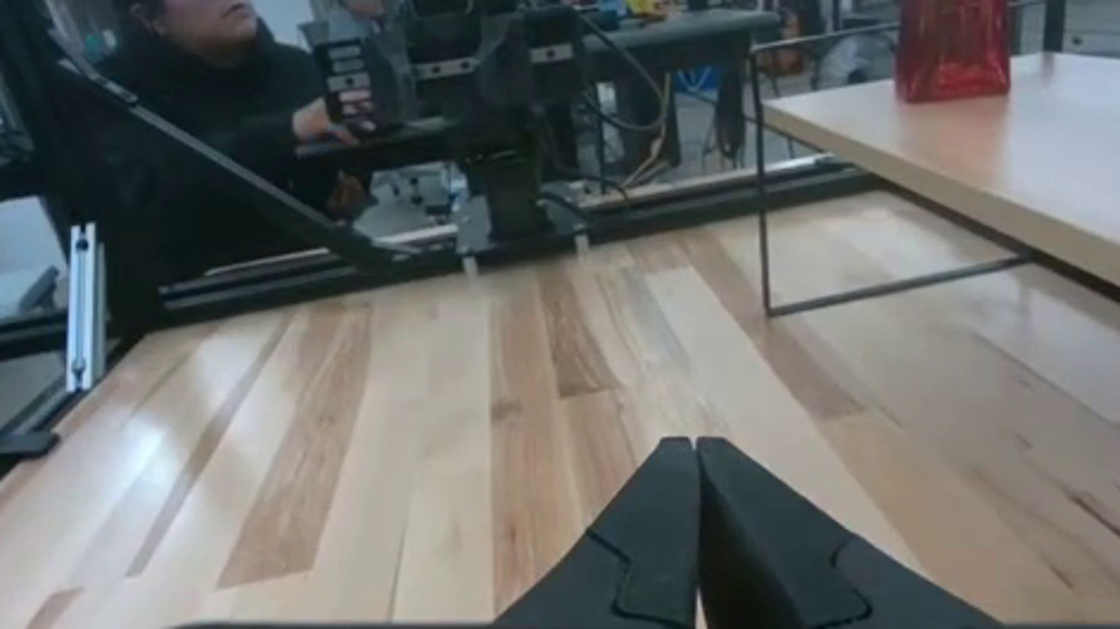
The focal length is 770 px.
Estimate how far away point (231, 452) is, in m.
0.48
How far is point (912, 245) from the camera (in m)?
0.62
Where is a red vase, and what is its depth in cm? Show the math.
Pixel: (952, 48)
Endpoints: (902, 2), (1007, 2)
Apparent size = 1007 - 902 = 105 px
Real size ≈ 5.3 cm
Distance from the camera = focal length · real size / apparent size = 770 · 5.3 / 105 = 38.9 cm
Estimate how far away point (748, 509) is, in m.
0.08
